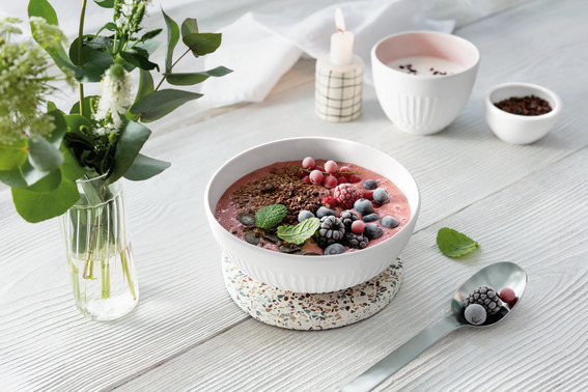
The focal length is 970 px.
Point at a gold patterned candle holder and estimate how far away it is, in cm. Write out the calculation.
Pixel: (338, 89)
Opposite edges: (336, 121), (340, 65)
Size in the image = √((340 − 336)² + (121 − 65)²) = 56 px
True size ≈ 5.6 cm
Distance from the camera = focal length × true size / size in the image = 970 × 5.6 / 56 = 97.0 cm
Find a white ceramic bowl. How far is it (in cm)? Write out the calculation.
Pixel: (298, 263)
Opposite edges: (206, 216), (416, 220)
Size in the image = √((416 − 206)² + (220 − 216)²) = 210 px
True size ≈ 15.3 cm
Distance from the camera = focal length × true size / size in the image = 970 × 15.3 / 210 = 70.7 cm
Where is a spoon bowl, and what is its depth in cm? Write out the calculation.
Pixel: (495, 281)
Opposite edges: (453, 313), (524, 270)
Size in the image = √((524 − 453)² + (313 − 270)²) = 83 px
True size ≈ 6.5 cm
Distance from the camera = focal length × true size / size in the image = 970 × 6.5 / 83 = 76.0 cm
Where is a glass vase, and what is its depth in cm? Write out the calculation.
Pixel: (100, 251)
Opposite edges: (91, 178), (108, 319)
Size in the image = √((108 − 91)² + (319 − 178)²) = 142 px
True size ≈ 10.4 cm
Distance from the camera = focal length × true size / size in the image = 970 × 10.4 / 142 = 71.0 cm
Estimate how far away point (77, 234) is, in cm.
69.7
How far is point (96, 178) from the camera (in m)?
0.662
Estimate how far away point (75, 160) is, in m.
0.637
